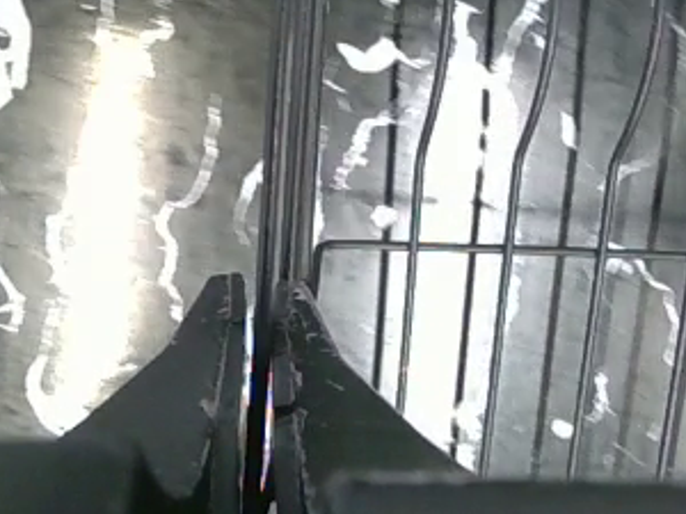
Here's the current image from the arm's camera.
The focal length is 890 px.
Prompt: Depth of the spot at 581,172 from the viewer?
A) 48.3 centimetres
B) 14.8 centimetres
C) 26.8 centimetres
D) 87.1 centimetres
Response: C) 26.8 centimetres

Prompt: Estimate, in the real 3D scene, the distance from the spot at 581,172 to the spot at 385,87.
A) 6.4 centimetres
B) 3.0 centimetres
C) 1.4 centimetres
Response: A) 6.4 centimetres

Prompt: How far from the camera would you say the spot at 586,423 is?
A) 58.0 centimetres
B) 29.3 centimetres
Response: B) 29.3 centimetres

